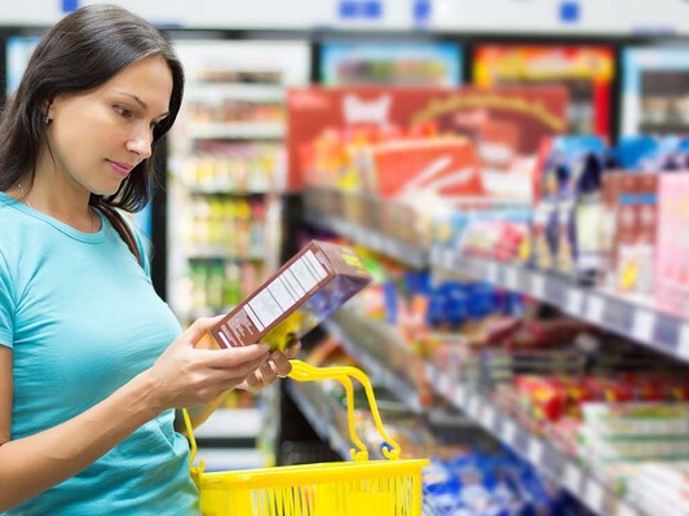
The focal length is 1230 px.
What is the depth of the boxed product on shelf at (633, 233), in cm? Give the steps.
Edge pixels: (630, 171), (626, 293)
Actual size ≈ 22.0 cm
Apparent size = √((630 - 626)² + (293 - 171)²) = 122 px
Distance from the camera = focal length · actual size / apparent size = 1230 · 22.0 / 122 = 221.8 cm
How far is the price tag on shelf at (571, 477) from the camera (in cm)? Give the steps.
Edge pixels: (572, 462), (572, 492)
Actual size ≈ 5.8 cm
Apparent size = 492 - 462 = 30 px
Distance from the camera = focal length · actual size / apparent size = 1230 · 5.8 / 30 = 237.8 cm
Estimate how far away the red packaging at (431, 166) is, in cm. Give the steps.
Edge pixels: (363, 170), (480, 166)
Actual size ≈ 38.0 cm
Apparent size = √((480 - 363)² + (170 - 166)²) = 117 px
Distance from the camera = focal length · actual size / apparent size = 1230 · 38.0 / 117 = 399.5 cm
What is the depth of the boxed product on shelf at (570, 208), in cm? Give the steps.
Edge pixels: (572, 134), (562, 273)
Actual size ≈ 28.6 cm
Apparent size = √((572 - 562)² + (273 - 134)²) = 139 px
Distance from the camera = focal length · actual size / apparent size = 1230 · 28.6 / 139 = 253.1 cm
